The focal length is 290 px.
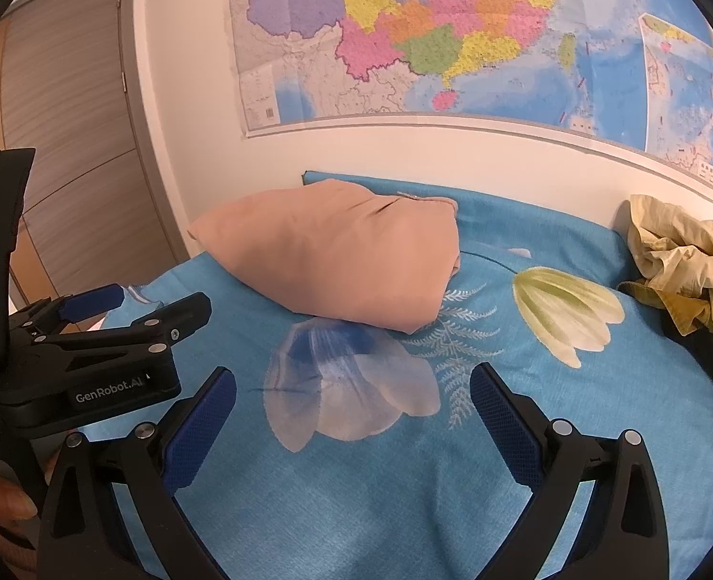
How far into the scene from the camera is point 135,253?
101.1 centimetres

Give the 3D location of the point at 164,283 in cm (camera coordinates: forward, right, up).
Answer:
(35.5, -27.2, 0.9)

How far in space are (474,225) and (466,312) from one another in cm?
15.5

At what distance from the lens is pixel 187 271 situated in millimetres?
371

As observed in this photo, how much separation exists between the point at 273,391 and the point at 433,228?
21.1 cm

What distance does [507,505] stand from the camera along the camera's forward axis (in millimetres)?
117

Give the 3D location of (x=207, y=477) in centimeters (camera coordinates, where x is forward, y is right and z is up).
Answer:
(15.6, -10.4, -13.1)

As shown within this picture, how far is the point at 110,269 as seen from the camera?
926 mm

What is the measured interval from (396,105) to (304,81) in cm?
18.7

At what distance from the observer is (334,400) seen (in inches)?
7.81

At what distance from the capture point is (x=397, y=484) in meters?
0.144

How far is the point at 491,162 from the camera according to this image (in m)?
0.309

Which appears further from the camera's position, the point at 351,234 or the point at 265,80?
the point at 265,80

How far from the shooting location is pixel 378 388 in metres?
0.202

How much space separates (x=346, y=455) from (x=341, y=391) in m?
0.051

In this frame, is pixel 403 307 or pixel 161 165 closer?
pixel 403 307

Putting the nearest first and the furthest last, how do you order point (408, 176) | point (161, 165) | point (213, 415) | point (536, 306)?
point (213, 415) < point (536, 306) < point (408, 176) < point (161, 165)

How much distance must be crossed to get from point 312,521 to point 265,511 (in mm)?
31

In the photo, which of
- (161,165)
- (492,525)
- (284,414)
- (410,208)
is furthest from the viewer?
(161,165)

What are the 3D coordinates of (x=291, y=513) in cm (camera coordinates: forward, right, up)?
(13.3, -3.8, -13.1)

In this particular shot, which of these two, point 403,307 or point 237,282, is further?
point 237,282

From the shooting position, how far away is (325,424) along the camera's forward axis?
184 mm

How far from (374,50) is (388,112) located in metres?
0.099
